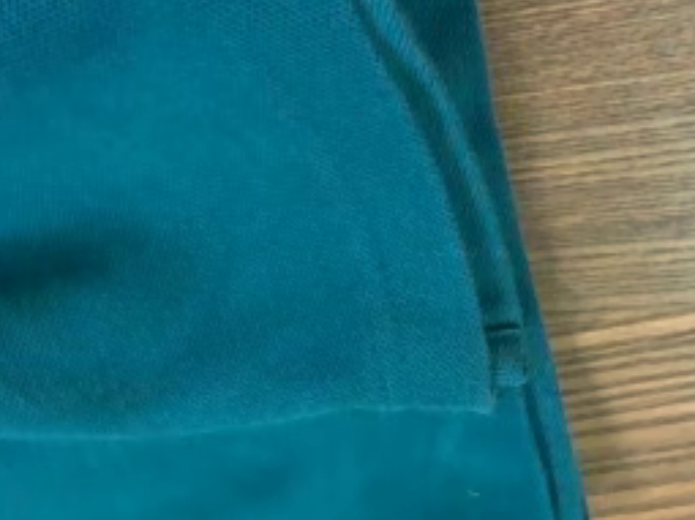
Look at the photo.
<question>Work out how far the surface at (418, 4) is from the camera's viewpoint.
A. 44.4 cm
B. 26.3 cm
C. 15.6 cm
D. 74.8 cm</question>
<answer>C</answer>
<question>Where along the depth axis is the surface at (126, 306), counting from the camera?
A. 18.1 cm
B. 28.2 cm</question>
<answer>A</answer>
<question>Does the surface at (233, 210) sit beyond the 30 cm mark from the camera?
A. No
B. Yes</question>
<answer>A</answer>
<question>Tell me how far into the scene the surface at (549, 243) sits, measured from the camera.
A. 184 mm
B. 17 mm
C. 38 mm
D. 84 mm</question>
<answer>A</answer>
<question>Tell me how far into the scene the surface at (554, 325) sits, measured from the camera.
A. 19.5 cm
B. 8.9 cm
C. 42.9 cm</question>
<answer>A</answer>
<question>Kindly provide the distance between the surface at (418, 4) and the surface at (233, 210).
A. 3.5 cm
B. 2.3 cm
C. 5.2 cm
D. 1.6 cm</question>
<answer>C</answer>
